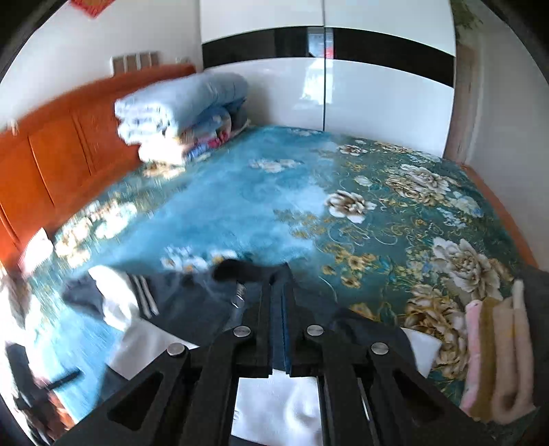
Input: closest to cam between the point seen at (165, 309) and pixel (248, 125)?
Output: point seen at (165, 309)
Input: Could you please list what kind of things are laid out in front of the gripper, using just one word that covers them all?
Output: Clothes
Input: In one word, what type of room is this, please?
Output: Bedroom
Input: i need the depth for pixel (415, 300)
(Unit: centimeters)
Output: 34.9
Input: dist pixel (248, 125) to pixel (310, 238)? (Unit: centimeters)
Output: 118.2
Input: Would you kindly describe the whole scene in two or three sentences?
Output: A bed with a blue-green floral cover and an orange-brown headboard fills most of the view, with dark and white clothes spread across the near part of it. A stack of folded light-blue bedding sits near the headboard, and folded pink and brown fabric items are at the right. Behind the bed is a glossy white wardrobe with a black band, and a dark gripper reaches in from the bottom.
Input: Tell me: pixel (121, 266) or pixel (392, 163), which is nearer the camera?
Output: pixel (121, 266)
